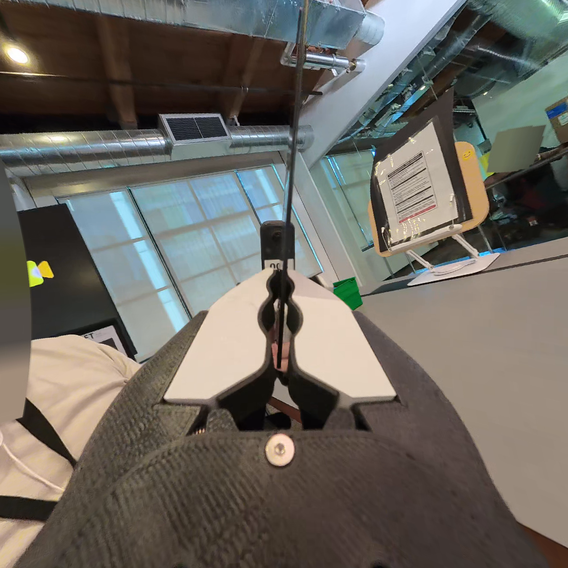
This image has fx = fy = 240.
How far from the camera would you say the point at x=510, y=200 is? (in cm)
Somewhere near 323 centimetres.
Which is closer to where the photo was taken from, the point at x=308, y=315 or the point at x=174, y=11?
The point at x=308, y=315 is nearer the lens.
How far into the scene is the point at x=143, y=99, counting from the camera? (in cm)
Roughly 270 centimetres.
